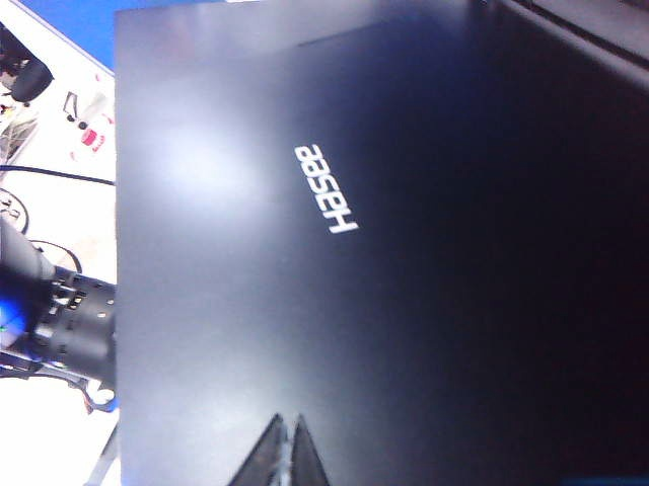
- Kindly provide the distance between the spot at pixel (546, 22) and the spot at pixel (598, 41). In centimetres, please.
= 3.9
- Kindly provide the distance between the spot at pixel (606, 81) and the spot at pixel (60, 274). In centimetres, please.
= 32.7
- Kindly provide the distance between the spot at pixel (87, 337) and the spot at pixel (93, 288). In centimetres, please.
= 2.9
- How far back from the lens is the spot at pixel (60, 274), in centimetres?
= 27.9
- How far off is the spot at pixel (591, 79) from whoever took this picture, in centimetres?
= 24.9
